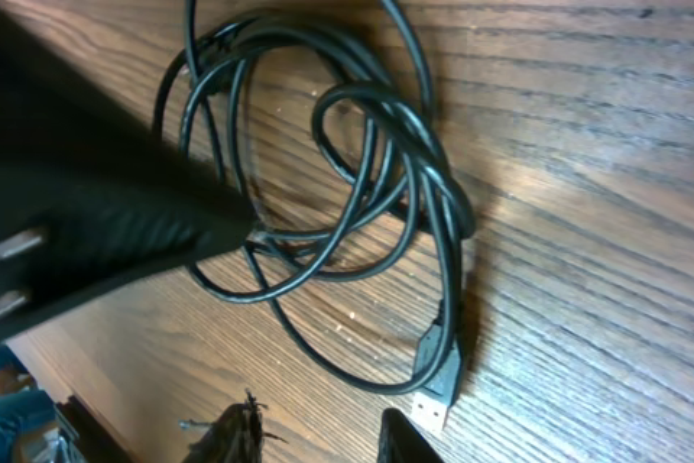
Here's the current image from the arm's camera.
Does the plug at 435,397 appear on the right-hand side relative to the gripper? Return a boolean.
true

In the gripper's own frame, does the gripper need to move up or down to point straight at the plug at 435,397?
down

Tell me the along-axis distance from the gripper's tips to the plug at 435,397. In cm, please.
5.8

